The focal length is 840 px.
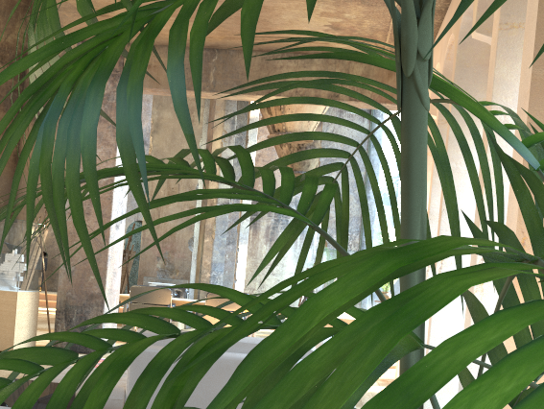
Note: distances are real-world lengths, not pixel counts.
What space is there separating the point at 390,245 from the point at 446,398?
23.0 feet

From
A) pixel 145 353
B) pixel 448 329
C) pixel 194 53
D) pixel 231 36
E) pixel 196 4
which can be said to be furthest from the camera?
pixel 231 36

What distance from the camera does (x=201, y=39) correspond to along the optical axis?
620 mm

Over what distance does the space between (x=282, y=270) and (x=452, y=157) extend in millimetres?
16487

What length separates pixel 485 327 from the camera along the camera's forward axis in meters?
0.35

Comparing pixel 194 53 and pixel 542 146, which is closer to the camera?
pixel 194 53

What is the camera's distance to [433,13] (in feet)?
2.38

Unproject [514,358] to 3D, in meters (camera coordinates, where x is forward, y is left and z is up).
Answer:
(0.33, -0.09, -0.06)

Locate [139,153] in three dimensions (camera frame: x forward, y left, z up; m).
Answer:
(0.61, 0.09, 0.04)

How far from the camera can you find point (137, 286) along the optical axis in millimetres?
12400

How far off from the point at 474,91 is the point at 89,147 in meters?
7.11

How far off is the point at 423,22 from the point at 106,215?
999cm

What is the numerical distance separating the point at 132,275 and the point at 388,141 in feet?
80.0

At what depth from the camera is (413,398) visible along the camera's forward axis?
0.31 meters

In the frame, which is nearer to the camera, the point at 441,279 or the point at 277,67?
the point at 441,279

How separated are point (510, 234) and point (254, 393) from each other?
44cm

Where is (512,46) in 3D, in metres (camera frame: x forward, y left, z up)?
(5.43, -1.49, 0.96)

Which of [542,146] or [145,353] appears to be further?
[145,353]

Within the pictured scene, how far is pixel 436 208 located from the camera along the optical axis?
8.32m

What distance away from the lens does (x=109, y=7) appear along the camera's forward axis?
73 cm

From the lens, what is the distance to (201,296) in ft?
54.1

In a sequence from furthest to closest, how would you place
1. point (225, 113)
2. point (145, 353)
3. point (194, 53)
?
point (225, 113) → point (145, 353) → point (194, 53)

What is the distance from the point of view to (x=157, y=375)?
0.49 metres
